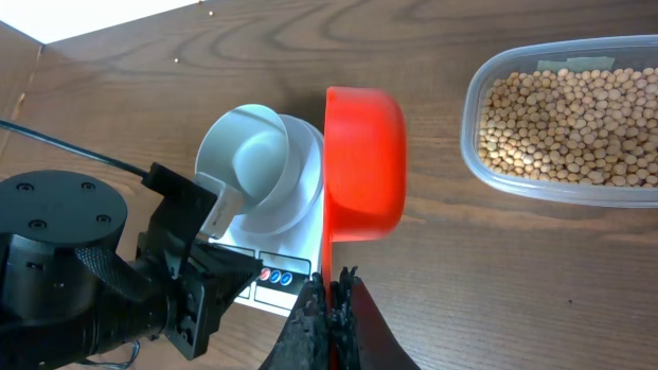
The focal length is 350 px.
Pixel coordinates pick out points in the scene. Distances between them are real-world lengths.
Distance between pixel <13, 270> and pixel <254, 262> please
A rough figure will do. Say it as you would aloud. twenty centimetres
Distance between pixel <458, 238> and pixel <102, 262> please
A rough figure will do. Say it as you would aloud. twenty-eight centimetres
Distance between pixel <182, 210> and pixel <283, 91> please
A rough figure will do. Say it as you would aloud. twenty-five centimetres
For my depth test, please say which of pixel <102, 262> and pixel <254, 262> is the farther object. pixel <254, 262>
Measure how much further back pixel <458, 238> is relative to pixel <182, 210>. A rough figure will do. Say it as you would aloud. six centimetres
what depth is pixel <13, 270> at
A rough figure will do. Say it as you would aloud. fifteen centimetres
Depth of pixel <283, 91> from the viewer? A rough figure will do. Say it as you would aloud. forty-six centimetres
